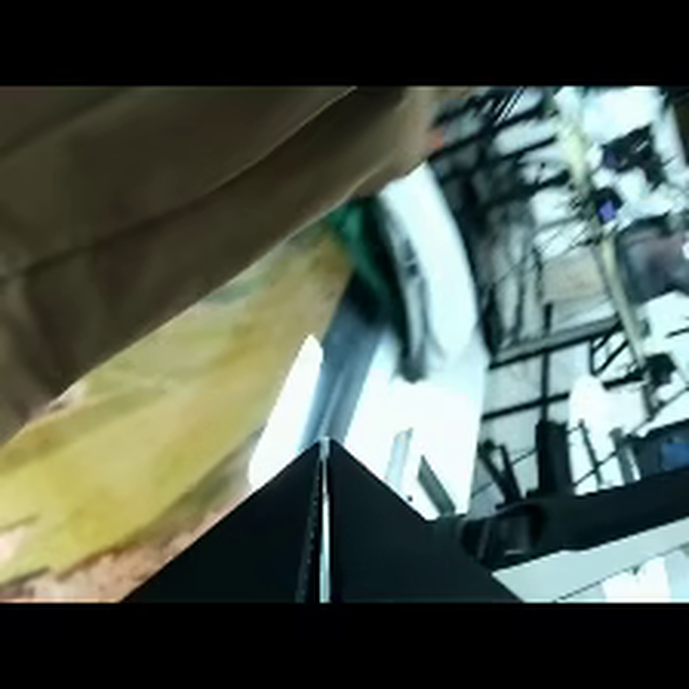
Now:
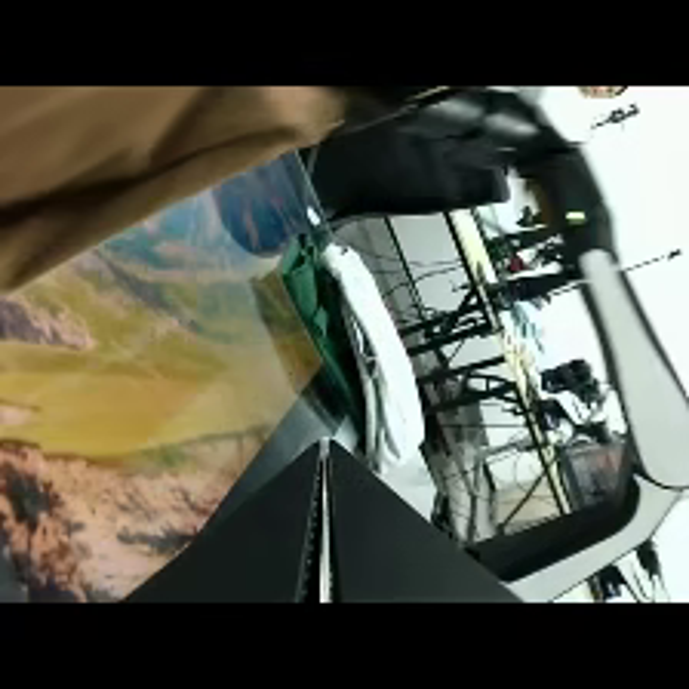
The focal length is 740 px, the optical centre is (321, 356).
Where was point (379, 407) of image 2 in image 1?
[422, 313]
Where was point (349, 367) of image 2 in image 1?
[386, 270]
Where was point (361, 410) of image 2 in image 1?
[401, 316]
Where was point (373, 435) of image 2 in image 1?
[416, 342]
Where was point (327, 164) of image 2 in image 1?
out of view
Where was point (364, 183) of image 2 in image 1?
out of view
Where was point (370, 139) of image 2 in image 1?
out of view
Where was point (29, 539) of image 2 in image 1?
out of view
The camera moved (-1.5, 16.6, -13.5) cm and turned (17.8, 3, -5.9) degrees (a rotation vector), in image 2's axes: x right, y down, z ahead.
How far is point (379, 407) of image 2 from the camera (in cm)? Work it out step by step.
Same point in image 1: (422, 313)
Lens distortion: small
Corrected for the turn = (422, 313) rotated by (-17.8, -3, 5.9) degrees = (377, 555)
Shift in y = 555 − 407 = 148 px
Pixels from centre = 555 − 356 = 199 px
Depth = (focal length × move down − pixels from centre × move ahead) ÷ shift = (740 × 16.6 − 199 × (-13.5)) ÷ 148 = (12284 − (-2686.5)) ÷ 148 = 14970.5 ÷ 148 = 101.2 cm
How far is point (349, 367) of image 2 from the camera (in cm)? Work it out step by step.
Same point in image 1: (386, 270)
Lens distortion: small
Corrected for the turn = (386, 270) rotated by (-17.8, -3, 5.9) degrees = (344, 507)
Shift in y = 507 − 367 = 140 px
Pixels from centre = 507 − 356 = 151 px
Depth = (focal length × move down − pixels from centre × move ahead) ÷ shift = (740 × 16.6 − 151 × (-13.5)) ÷ 140 = (12284 − (-2038.5)) ÷ 140 = 14322.5 ÷ 140 = 102.3 cm
